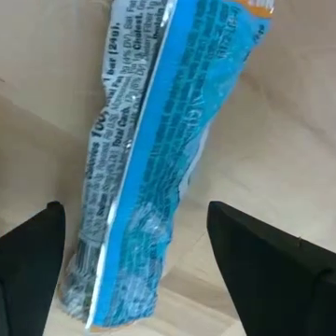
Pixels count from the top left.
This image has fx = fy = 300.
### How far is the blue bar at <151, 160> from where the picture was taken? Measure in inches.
Depth: 3 inches.

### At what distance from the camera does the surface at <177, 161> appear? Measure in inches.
Around 3 inches.

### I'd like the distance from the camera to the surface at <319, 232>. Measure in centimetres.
The camera is 13 centimetres from the surface at <319, 232>.

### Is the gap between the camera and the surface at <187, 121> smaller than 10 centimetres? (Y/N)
Y.

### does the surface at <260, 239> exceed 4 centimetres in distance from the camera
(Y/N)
Y.

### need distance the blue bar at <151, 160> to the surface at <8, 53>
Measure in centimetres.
It comes to 5 centimetres.

